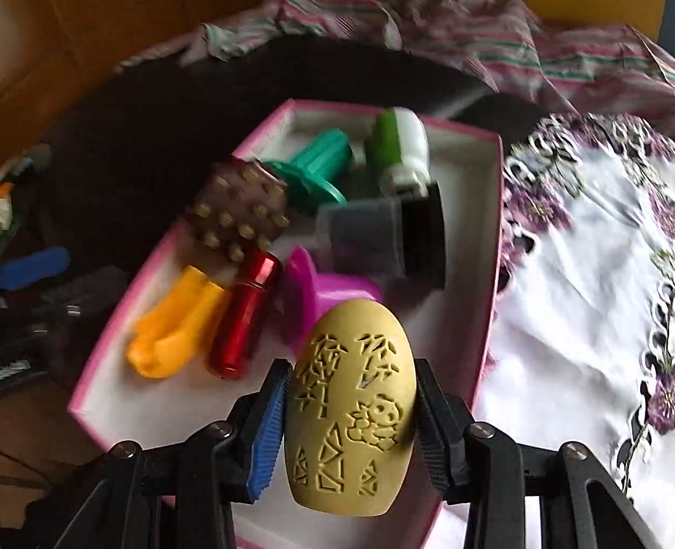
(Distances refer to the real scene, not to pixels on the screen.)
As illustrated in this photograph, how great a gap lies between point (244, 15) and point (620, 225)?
0.779m

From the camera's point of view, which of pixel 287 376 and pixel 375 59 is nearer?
pixel 287 376

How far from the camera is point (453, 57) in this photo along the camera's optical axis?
1.384 feet

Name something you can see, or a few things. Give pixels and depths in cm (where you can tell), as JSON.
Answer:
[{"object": "brown studded brush", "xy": [239, 211], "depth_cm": 17.4}, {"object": "white embroidered cloth", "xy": [624, 280], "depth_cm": 18.2}, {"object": "tan egg-shaped holder", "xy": [351, 414], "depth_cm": 9.0}, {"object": "magenta funnel-like cup", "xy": [325, 291], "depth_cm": 14.0}, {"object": "pink-rimmed box", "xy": [485, 248]}, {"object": "red tube", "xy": [244, 315], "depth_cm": 16.1}]

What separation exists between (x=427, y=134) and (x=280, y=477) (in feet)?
0.841

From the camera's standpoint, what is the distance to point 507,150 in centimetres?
25.9

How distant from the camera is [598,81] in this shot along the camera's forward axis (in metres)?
0.373

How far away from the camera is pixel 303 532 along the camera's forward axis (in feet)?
0.387

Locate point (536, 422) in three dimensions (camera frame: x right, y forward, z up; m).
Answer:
(0.106, 0.141, -0.080)

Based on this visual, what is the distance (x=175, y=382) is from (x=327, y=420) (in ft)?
0.387

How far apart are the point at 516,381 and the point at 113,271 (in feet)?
0.722

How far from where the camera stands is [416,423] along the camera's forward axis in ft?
0.309

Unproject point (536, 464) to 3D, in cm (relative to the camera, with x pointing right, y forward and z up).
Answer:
(5.1, 6.3, -4.9)

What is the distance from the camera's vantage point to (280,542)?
113mm

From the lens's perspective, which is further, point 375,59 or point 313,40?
point 313,40

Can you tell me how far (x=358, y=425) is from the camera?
88 millimetres

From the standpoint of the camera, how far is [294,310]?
0.154 metres
